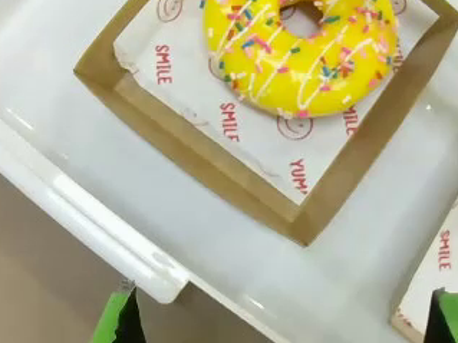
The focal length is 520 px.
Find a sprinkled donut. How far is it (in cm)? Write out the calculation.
Position in the image: (293, 76)
Edges: (204, 25), (395, 25)
Size in pixels = 395 - 204 = 191 px
Real size: about 9.0 cm
Depth = focal length * real size / size in pixels = 520 * 9.0 / 191 = 24.5 cm
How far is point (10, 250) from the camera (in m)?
0.236
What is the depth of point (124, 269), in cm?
21.4
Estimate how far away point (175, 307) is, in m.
0.240
